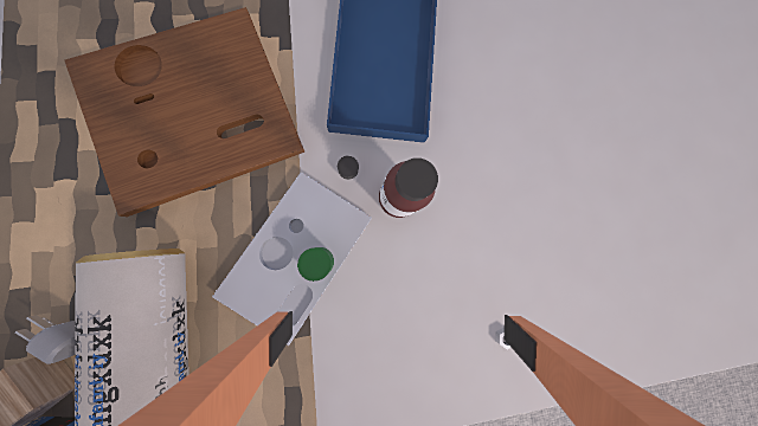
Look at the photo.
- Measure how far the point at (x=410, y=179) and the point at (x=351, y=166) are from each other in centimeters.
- 9.1 cm
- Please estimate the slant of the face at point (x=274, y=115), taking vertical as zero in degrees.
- 90 deg
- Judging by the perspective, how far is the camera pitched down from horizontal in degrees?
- 82 deg
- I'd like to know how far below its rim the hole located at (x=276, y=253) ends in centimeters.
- 0.9 cm
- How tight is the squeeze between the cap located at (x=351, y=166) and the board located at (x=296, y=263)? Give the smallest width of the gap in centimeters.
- 1.9 cm
